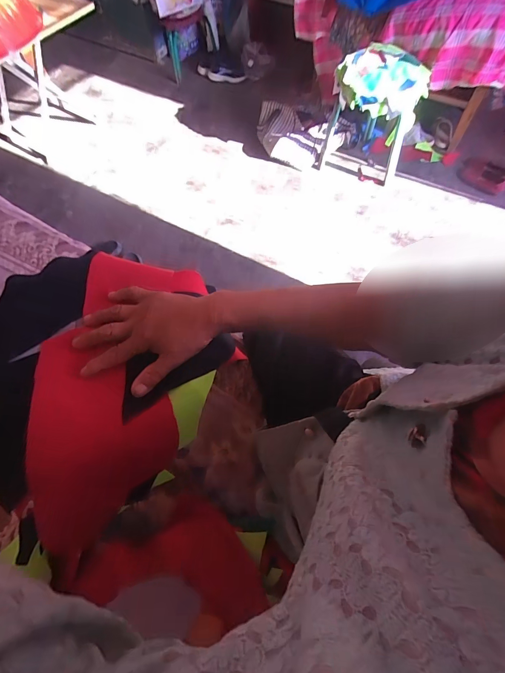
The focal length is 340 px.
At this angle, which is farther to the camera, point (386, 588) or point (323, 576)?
point (323, 576)

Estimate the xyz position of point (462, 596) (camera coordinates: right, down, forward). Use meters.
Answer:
(0.099, 0.123, 0.159)

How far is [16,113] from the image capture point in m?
2.039

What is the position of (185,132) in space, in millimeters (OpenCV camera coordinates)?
(-376, -1146, 1889)

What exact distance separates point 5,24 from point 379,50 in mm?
1484

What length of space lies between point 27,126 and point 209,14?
1.303m

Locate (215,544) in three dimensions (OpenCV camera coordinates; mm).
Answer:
(-55, 313, 507)

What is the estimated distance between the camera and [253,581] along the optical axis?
0.489 m

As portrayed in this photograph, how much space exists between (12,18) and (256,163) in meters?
1.124

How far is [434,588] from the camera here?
0.167 metres

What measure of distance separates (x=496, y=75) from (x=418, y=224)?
1.805ft

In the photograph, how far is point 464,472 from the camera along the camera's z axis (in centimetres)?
19.4

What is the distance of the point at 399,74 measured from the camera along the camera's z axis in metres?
1.216

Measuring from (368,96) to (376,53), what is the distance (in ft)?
0.617

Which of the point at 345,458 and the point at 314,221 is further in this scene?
the point at 314,221

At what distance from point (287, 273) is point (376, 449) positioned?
1.193 metres

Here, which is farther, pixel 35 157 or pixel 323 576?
pixel 35 157

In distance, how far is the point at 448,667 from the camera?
128mm

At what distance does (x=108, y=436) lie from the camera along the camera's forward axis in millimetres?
334

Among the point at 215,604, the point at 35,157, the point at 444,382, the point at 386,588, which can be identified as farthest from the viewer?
the point at 35,157

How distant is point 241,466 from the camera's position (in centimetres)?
57.2

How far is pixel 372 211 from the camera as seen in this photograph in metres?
1.561

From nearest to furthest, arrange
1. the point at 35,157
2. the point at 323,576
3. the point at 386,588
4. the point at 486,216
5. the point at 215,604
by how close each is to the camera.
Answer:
the point at 386,588, the point at 323,576, the point at 215,604, the point at 486,216, the point at 35,157
